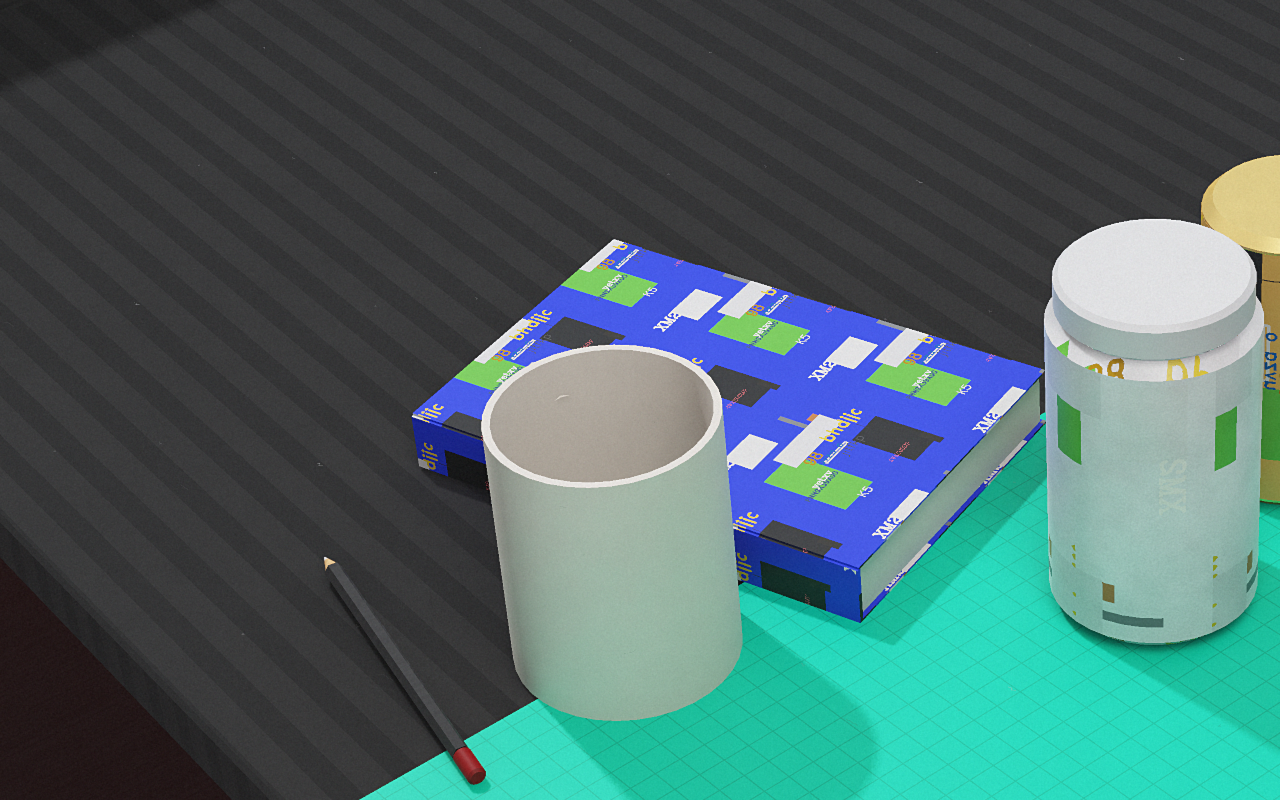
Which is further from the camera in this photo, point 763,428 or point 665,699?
point 763,428

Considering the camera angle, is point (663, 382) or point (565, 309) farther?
point (565, 309)

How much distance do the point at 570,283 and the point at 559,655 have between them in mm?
244

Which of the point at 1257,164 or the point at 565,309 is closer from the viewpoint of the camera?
the point at 1257,164

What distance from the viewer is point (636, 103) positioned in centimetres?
160.2

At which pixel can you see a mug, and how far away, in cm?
(617, 551), 119.8 cm

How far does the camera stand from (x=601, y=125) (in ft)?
5.21

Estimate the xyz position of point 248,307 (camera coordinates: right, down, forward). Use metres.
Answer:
(-0.171, -0.040, 1.489)

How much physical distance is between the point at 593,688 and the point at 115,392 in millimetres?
311

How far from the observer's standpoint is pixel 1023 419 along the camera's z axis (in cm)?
135.5

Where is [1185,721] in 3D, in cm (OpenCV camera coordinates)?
(19.4, 11.4, 121.8)

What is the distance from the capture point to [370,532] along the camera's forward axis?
1.35 meters

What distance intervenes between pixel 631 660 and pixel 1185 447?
21.1cm

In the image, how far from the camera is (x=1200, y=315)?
1.17m

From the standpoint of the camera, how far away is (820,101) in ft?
5.21

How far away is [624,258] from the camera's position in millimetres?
1445

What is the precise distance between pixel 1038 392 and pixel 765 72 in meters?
0.31

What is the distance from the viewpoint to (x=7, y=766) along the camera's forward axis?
195.1 cm

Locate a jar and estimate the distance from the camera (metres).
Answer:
(1153,430), 1.189 metres
